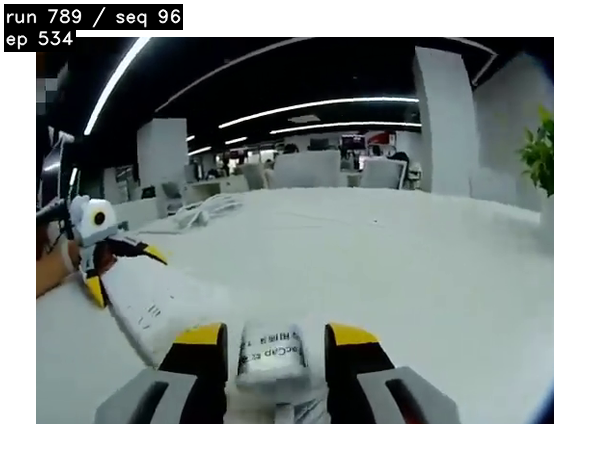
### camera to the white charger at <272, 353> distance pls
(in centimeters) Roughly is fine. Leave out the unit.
9

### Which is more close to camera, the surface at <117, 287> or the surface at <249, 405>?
surface at <249, 405>

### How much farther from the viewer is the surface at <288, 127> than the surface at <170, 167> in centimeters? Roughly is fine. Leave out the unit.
97

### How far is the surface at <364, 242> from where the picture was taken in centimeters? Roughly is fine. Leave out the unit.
33

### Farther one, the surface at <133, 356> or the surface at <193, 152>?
surface at <193, 152>

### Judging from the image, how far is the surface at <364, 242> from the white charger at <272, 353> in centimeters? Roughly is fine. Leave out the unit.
27

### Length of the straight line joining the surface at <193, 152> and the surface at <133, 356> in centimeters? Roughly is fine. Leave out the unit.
609

